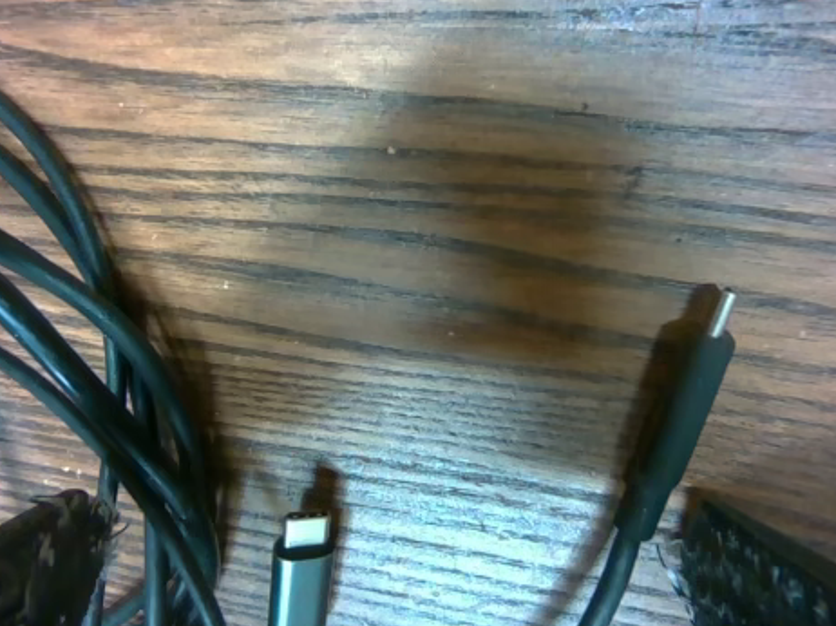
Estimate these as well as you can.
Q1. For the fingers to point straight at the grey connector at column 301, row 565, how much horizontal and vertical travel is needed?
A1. 19 mm to the left, 17 mm down

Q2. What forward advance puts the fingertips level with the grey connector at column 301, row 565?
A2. 7 mm

